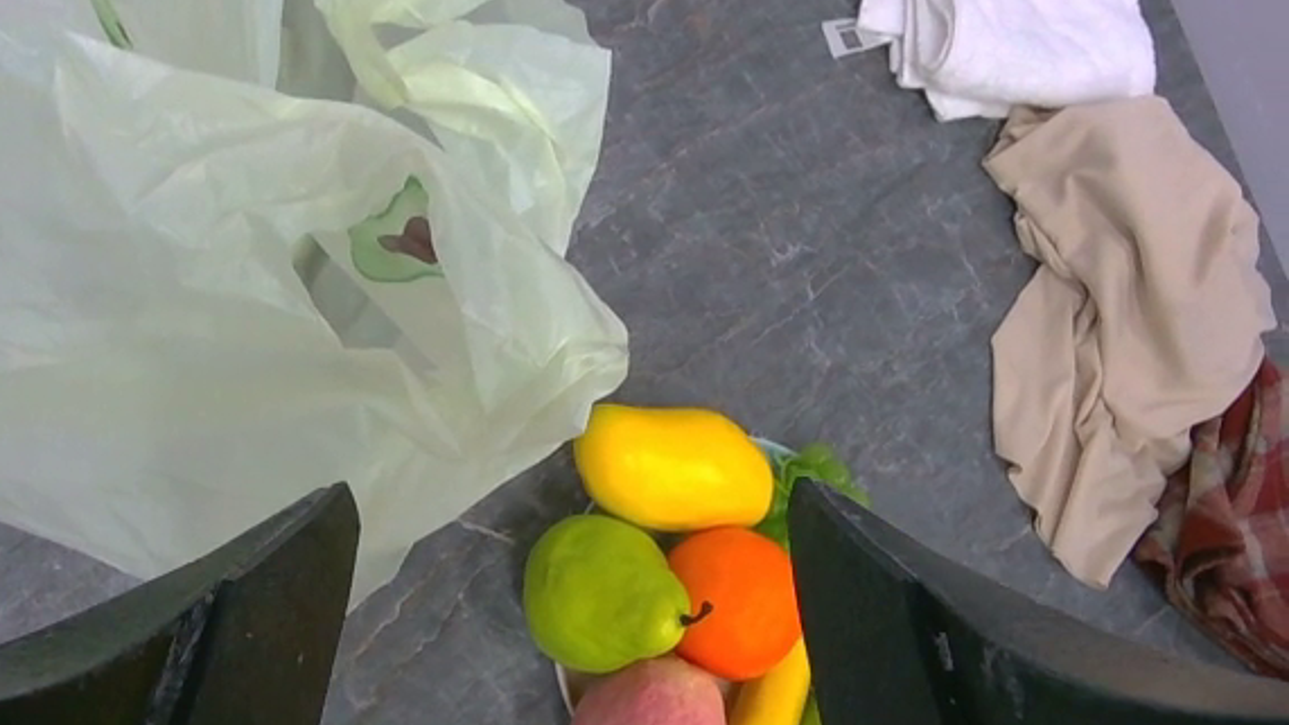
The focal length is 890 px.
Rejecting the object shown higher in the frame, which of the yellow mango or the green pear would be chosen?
the green pear
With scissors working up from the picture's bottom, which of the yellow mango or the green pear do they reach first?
the green pear
